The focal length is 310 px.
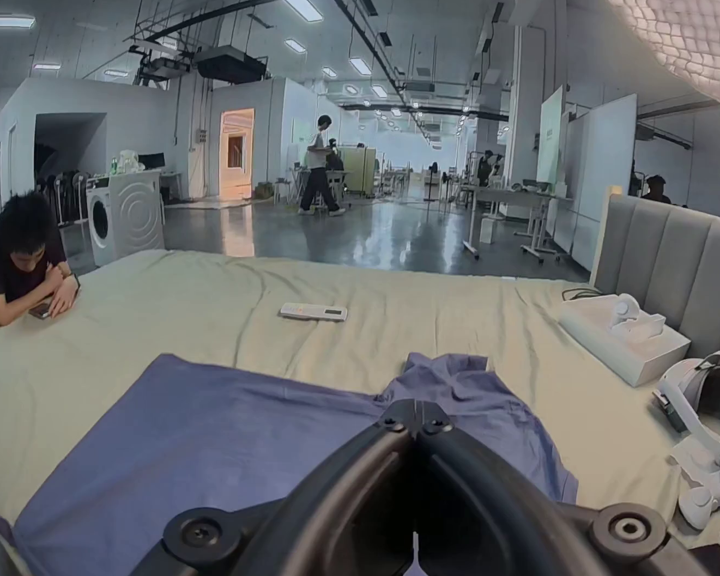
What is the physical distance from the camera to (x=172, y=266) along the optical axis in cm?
105.1

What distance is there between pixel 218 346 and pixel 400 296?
48.4 centimetres

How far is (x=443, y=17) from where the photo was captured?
15.890 ft

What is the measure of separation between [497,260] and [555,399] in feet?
9.242

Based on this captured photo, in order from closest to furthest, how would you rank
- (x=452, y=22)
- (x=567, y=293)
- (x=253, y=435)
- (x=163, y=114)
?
1. (x=253, y=435)
2. (x=567, y=293)
3. (x=452, y=22)
4. (x=163, y=114)

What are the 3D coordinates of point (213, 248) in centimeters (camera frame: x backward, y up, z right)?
(-331.7, 42.3, -167.6)

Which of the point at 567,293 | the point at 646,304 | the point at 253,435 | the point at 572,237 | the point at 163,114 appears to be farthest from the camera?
the point at 163,114

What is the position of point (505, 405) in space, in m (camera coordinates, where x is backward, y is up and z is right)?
(-0.428, -0.189, 0.222)

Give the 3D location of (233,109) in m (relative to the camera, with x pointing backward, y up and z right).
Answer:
(-6.484, 4.266, -3.283)

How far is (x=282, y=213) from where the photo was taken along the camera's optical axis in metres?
5.350

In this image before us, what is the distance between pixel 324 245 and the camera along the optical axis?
346.4 cm

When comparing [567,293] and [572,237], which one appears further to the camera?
[572,237]

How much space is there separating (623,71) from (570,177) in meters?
4.145

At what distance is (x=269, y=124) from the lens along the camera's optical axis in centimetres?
650.6

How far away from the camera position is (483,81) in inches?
222.52

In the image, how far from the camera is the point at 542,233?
332.2 centimetres

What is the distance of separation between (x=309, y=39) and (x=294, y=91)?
1342mm

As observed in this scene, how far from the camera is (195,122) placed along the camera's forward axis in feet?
20.690

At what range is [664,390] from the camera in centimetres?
33.7

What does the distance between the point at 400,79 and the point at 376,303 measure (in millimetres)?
7617

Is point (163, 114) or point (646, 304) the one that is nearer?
point (646, 304)

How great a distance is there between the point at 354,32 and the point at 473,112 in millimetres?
3334

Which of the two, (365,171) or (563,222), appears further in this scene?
(365,171)
